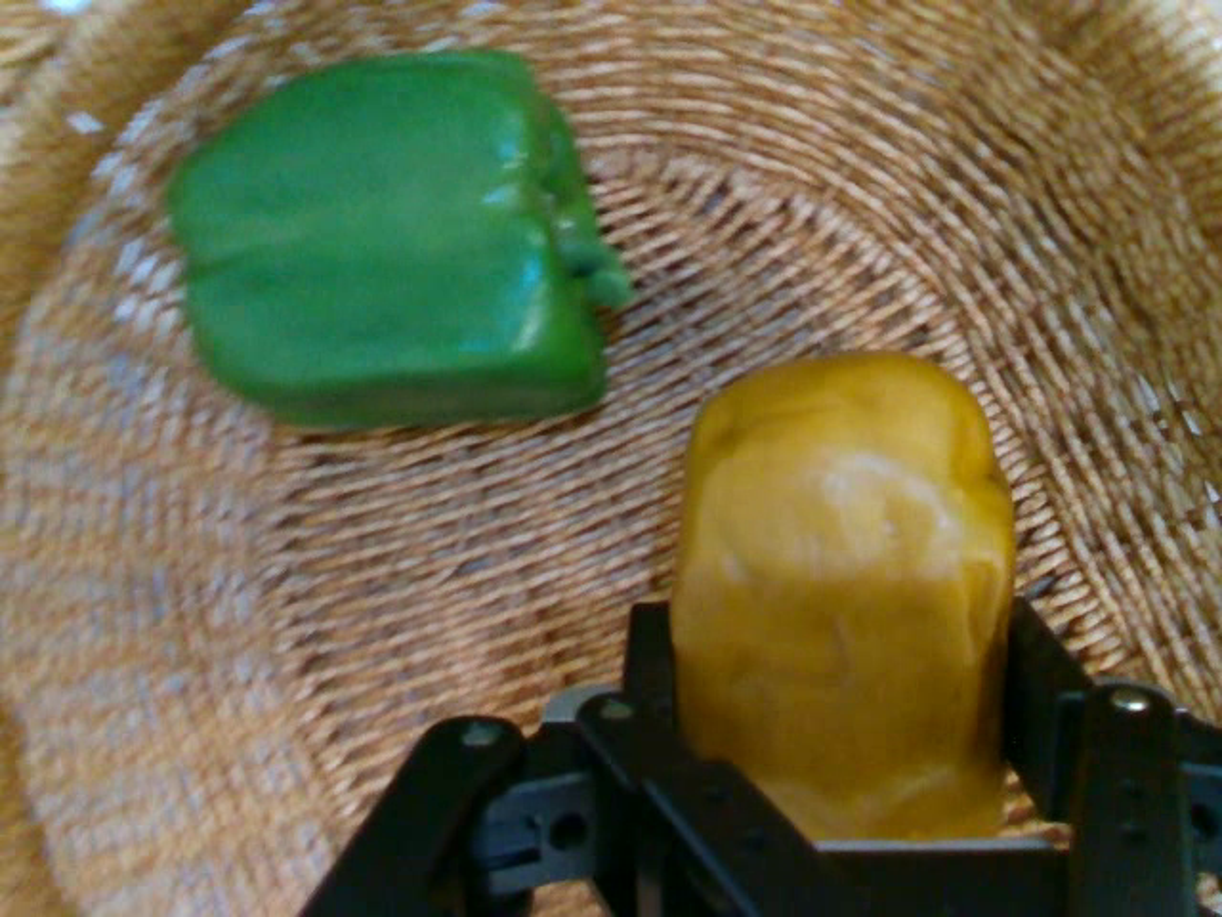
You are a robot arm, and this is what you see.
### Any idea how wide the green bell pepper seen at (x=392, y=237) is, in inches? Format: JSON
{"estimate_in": 3.1}

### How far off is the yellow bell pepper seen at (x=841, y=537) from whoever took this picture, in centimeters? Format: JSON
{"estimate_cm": 15.4}

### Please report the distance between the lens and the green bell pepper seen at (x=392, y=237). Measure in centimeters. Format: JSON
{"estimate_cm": 20.3}

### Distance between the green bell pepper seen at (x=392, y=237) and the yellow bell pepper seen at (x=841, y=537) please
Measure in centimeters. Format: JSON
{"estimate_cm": 9.8}

